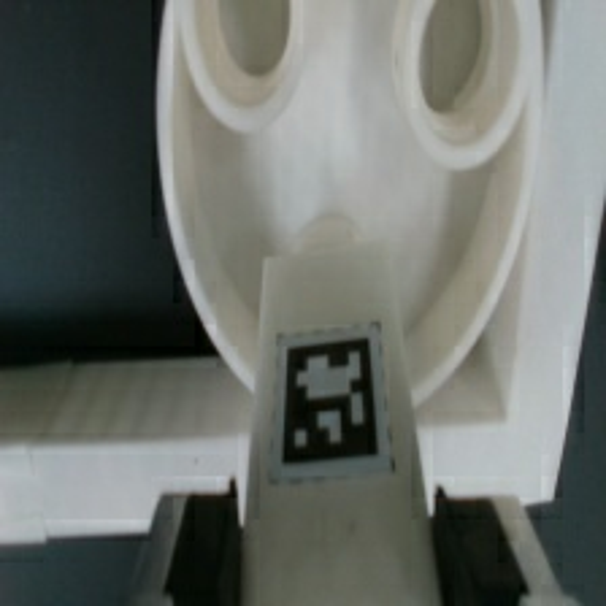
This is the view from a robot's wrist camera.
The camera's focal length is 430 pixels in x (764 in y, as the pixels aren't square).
which of the surface at x=320, y=553 and the surface at x=31, y=33 does the camera see from farther away
Answer:
the surface at x=31, y=33
please estimate depth for the surface at x=82, y=125
In meters, please. A rough figure will do.
Answer:
0.14 m
How distant is the surface at x=420, y=545 from the surface at x=82, y=125? In meters, please. A rough figure will do.
Answer:
0.13 m
The surface at x=412, y=377 or the surface at x=285, y=353: which one is farther away from the camera?
Answer:
the surface at x=412, y=377
Pick the nearer of the surface at x=420, y=545 and the surface at x=114, y=198.
Answer:
the surface at x=420, y=545
